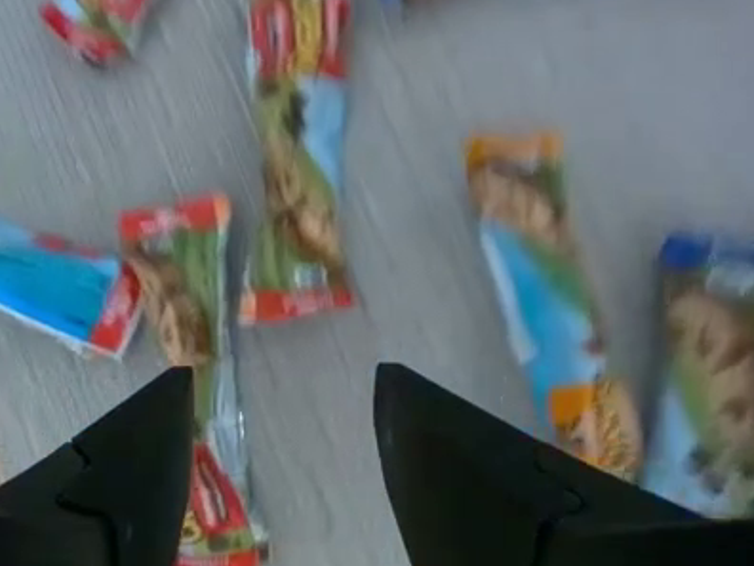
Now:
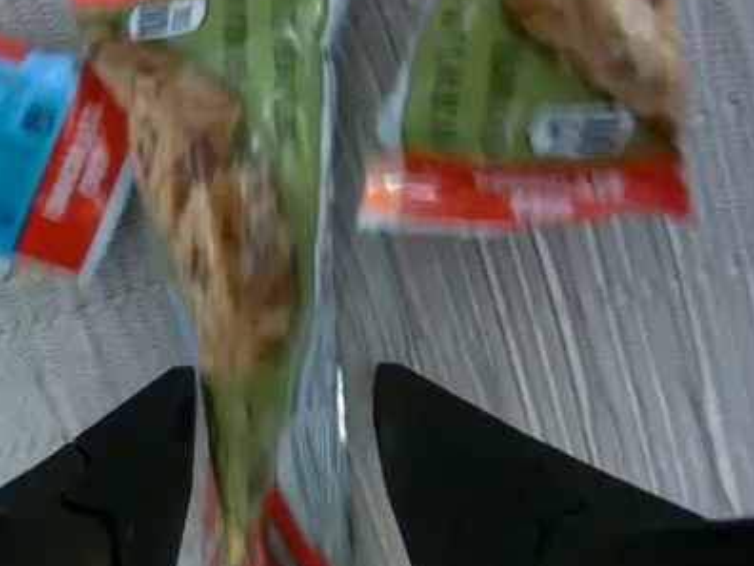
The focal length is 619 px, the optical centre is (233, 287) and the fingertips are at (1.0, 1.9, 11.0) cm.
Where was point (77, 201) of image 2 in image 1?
[117, 317]
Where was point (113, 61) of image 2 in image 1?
[135, 258]
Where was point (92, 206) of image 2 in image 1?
[123, 320]
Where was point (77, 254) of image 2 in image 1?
[115, 343]
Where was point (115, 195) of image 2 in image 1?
[134, 316]
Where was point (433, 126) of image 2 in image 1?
[260, 278]
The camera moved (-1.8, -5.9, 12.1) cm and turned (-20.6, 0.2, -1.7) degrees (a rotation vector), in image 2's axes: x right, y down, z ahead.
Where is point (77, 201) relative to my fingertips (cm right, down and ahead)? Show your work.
Same point in image 1: (117, 317)
Lens distortion: small
Without the rotation = (117, 317) rotated by (20.6, -0.2, 1.7) degrees = (111, 84)
Parallax in y = 84 - 201 = -117 px
Pixels from centre = 84 - 287 = -203 px
Depth = (focal length * move down - pixels from centre * move ahead) / parallax = (619 * (-5.9) - (-203) * 12.1) / (-117) = (-3652.1 - (-2456.3)) / (-117) = -1195.8 / (-117) = 10.2 cm
Right of the camera = (x - centre x) * depth / focal length = (77 - 233) * 10.2 / 619 = -2.6 cm
Down from the camera = (y - centre y) * depth / focal length = (201 - 287) * 10.2 / 619 = -1.4 cm
From the fingertips = (right, down, depth) - fingertips = (-2.6, -1.4, 10.2) - (1.0, 1.9, 11.0) = (-3.6, -3.3, -0.8) cm
Between the fingers? no
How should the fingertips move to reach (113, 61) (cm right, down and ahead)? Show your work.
Same point in image 1: (135, 258)
Lens distortion: small
Without the rotation = (135, 258) rotated by (20.6, -0.2, 1.7) degrees = (129, 17)
Parallax in y = 17 - 61 = -44 px
Pixels from centre = 17 - 287 = -270 px
Depth = (focal length * move down - pixels from centre * move ahead) / parallax = (619 * (-5.9) - (-270) * 12.1) / (-44) = (-3652.1 - (-3267)) / (-44) = -385.1 / (-44) = 8.8 cm
Right of the camera = (x - centre x) * depth / focal length = (113 - 233) * 8.8 / 619 = -1.7 cm
Down from the camera = (y - centre y) * depth / focal length = (61 - 287) * 8.8 / 619 = -3.2 cm
From the fingertips = (right, down, depth) - fingertips = (-1.7, -3.2, 8.8) - (1.0, 1.9, 11.0) = (-2.7, -5.1, -2.2) cm
Between the fingers? no
